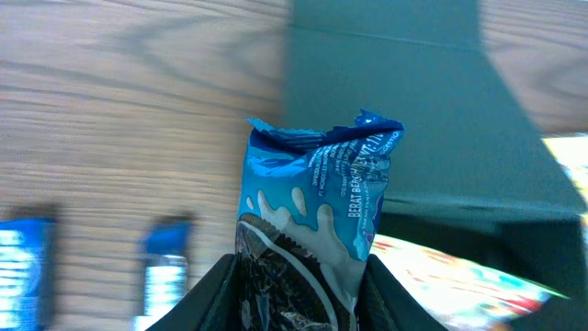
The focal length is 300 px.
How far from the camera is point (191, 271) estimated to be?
0.743ft

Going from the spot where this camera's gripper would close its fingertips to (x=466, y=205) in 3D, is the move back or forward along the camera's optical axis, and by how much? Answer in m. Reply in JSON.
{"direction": "forward", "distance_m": 0.083}

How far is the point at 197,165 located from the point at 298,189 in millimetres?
188

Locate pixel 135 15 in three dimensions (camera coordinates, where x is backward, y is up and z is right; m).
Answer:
(-0.265, 0.135, -0.145)

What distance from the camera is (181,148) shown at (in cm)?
24.5

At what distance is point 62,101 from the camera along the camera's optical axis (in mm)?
242

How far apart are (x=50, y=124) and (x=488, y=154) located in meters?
0.331

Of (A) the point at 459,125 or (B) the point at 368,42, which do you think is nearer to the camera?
(A) the point at 459,125

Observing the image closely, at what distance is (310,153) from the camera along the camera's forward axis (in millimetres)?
77

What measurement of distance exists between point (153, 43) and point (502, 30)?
0.343 m

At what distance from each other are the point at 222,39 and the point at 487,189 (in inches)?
9.49

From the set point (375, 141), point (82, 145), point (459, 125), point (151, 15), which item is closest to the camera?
point (375, 141)

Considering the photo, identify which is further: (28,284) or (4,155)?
(4,155)

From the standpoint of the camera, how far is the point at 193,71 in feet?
0.853

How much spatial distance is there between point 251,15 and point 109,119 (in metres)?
0.155

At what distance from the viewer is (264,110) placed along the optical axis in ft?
0.852

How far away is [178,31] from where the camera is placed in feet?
0.873

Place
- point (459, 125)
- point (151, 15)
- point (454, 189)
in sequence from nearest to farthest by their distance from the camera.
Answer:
point (454, 189) < point (459, 125) < point (151, 15)

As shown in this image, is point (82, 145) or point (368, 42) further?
point (368, 42)

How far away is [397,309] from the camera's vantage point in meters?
0.059

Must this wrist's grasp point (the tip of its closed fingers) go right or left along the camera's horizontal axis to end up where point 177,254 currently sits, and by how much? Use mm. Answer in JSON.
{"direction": "left", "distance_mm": 82}

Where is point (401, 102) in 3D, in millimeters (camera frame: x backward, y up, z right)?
(-222, 47, 78)

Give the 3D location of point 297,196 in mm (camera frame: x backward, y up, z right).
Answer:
(-74, -7, 0)

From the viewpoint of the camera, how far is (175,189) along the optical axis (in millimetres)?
238

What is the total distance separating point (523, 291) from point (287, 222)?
21.4cm

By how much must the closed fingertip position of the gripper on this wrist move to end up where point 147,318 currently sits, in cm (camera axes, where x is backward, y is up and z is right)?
(-9.8, -6.6, -9.7)

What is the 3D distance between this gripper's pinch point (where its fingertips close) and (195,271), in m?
0.160
